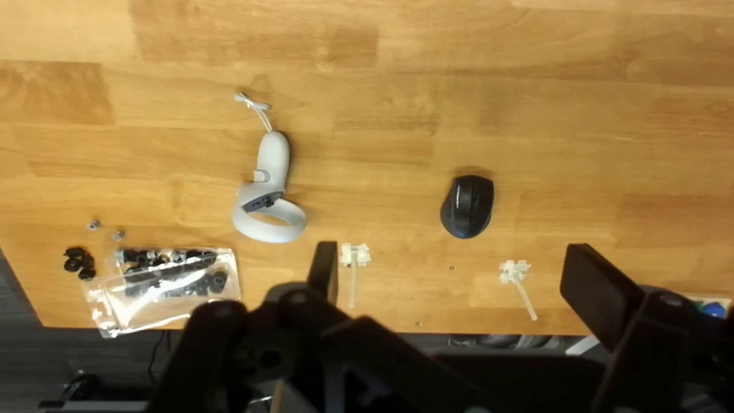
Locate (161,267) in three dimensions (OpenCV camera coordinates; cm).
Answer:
(-31.9, 9.0, 64.8)

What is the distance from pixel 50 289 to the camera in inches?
27.04

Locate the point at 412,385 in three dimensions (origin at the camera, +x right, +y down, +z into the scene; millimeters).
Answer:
(8, 32, 76)

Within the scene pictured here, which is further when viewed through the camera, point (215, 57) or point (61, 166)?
point (61, 166)

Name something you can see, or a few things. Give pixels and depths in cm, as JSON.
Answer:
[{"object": "mouse", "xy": [467, 207], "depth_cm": 56.6}]

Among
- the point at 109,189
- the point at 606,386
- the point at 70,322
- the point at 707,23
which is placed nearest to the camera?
the point at 606,386

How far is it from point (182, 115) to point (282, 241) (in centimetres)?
20.1

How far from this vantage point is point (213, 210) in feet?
1.982

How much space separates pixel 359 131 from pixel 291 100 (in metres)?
0.093

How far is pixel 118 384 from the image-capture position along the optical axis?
2128 mm

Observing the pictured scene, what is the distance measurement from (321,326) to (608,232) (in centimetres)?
64.0

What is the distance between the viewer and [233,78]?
0.503 meters

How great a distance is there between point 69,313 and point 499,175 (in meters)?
0.736

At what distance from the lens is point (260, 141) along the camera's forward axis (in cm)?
53.3

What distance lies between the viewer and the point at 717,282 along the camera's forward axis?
68.1 centimetres

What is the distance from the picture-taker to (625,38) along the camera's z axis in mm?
480

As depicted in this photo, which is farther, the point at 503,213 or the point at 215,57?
the point at 503,213

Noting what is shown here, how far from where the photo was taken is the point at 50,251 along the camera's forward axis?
644 millimetres
